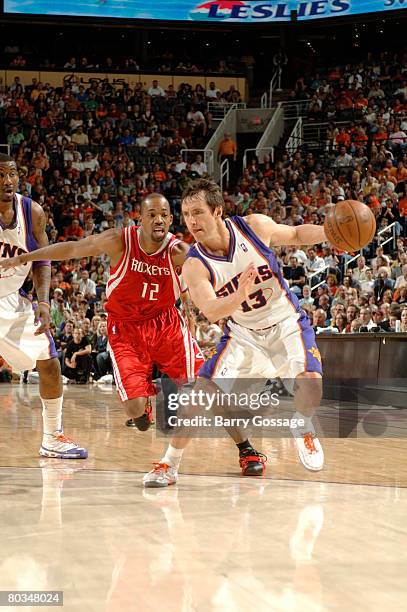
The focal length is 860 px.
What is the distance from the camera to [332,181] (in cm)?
1552

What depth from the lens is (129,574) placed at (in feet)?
8.91

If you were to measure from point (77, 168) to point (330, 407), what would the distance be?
404 inches

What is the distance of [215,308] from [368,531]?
47.3 inches

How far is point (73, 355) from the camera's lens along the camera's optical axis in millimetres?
12523

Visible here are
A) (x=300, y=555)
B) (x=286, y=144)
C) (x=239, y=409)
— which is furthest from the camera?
(x=286, y=144)

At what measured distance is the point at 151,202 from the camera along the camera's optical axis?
4941 millimetres

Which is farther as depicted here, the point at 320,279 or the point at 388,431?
the point at 320,279

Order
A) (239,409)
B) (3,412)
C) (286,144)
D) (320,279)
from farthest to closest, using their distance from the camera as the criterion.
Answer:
(286,144) > (320,279) > (3,412) > (239,409)

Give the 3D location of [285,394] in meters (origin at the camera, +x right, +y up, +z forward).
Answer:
(0.91, -0.99, 9.63)

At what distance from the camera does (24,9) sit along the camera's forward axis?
63.1ft

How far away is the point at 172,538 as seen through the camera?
3.22m

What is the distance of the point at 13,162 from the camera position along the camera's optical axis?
16.9 ft

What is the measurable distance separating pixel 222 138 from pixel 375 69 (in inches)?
153

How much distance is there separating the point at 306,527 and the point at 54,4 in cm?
1823

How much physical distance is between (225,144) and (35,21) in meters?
5.12

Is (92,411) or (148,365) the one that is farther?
(92,411)

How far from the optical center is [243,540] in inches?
125

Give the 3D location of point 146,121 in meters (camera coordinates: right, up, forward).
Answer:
(-1.26, 4.09, 19.16)

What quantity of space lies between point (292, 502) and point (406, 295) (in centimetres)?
630

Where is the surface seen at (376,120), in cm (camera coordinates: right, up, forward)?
(345, 370, 1725)

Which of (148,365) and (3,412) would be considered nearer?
(148,365)

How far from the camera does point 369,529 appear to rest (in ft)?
10.9
